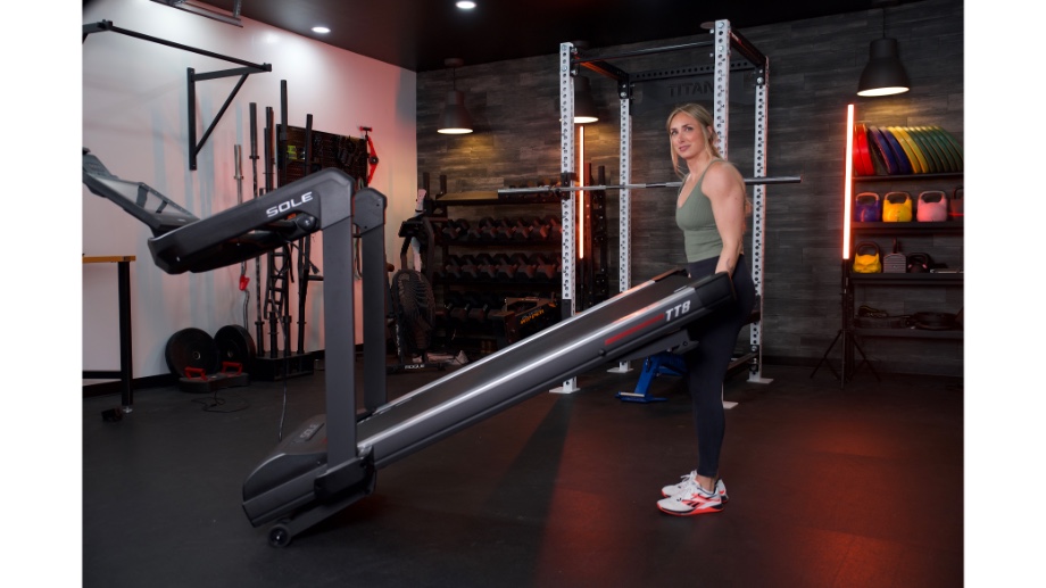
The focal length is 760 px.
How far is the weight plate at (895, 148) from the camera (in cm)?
566.4
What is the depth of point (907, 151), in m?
5.641
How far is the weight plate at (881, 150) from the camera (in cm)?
569.1
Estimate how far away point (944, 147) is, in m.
5.539
